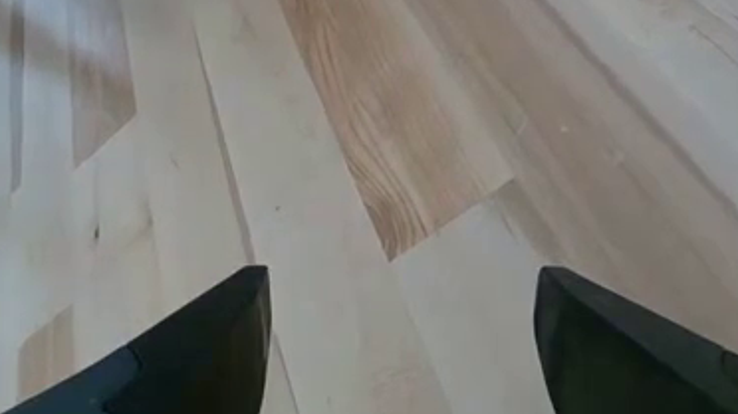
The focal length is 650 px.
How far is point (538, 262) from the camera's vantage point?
0.537 ft

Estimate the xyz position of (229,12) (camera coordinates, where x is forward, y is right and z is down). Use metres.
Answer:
(0.288, -0.064, -0.088)

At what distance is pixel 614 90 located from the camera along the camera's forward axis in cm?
17.0

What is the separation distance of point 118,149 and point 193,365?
253mm

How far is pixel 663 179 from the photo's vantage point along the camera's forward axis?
0.154 metres

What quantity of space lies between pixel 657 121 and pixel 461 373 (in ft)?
0.261

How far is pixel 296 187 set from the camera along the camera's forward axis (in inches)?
8.75

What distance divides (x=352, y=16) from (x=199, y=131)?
80mm

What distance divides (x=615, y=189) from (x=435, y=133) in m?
0.058

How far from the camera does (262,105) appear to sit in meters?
0.250

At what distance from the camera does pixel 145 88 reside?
0.305 metres

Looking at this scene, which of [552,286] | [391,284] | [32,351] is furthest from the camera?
[32,351]

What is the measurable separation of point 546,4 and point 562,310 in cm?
12.5

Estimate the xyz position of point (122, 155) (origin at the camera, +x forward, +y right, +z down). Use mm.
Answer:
(294, -115, -24)

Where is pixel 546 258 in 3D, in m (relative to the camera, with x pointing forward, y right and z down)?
(0.163, 0.044, 0.013)

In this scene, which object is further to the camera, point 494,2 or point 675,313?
point 494,2

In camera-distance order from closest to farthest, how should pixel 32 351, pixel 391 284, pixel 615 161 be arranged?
pixel 615 161 < pixel 391 284 < pixel 32 351

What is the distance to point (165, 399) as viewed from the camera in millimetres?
63

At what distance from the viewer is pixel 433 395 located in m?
0.166

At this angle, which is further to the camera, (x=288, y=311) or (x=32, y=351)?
(x=32, y=351)

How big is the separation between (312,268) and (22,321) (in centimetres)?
16.6

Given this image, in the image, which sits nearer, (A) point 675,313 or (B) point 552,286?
(B) point 552,286

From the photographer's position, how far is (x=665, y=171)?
15.5cm
